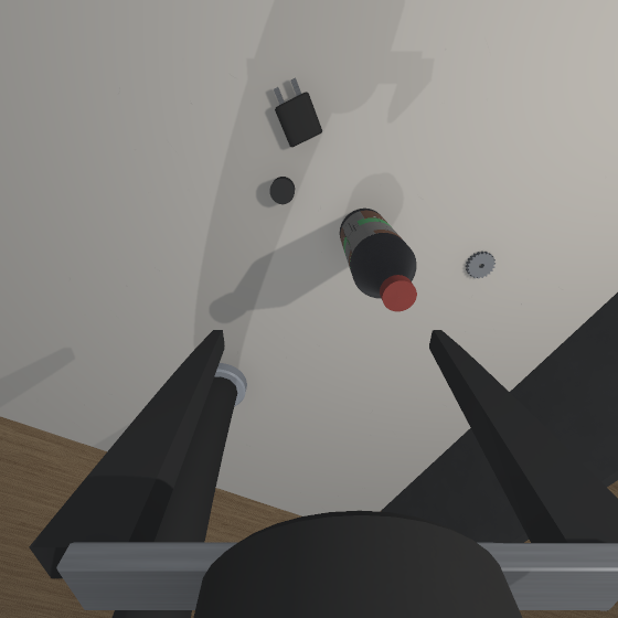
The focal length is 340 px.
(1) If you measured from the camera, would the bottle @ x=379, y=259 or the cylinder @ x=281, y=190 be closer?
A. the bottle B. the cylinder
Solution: A
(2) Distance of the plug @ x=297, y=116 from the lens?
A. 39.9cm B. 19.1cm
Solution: A
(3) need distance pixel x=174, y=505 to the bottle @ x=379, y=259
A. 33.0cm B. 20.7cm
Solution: A
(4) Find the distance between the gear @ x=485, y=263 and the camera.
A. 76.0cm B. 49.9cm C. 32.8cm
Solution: B
